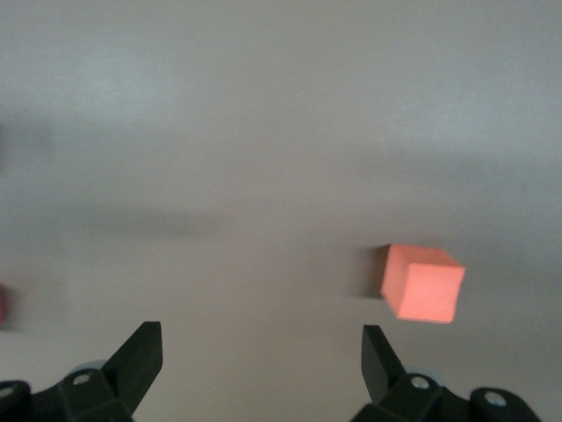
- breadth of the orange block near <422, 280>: 80 mm
